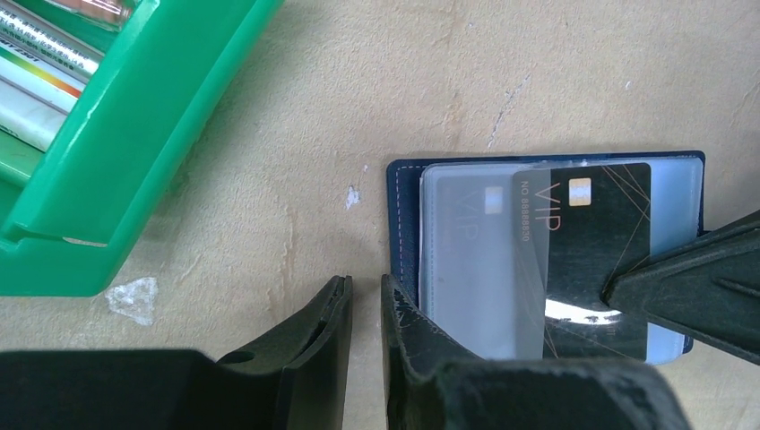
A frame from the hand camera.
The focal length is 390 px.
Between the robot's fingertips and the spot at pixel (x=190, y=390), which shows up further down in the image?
the spot at pixel (x=190, y=390)
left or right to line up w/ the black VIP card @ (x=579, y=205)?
right
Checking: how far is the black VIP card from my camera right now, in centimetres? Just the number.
16.1
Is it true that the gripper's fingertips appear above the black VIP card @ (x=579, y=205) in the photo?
no
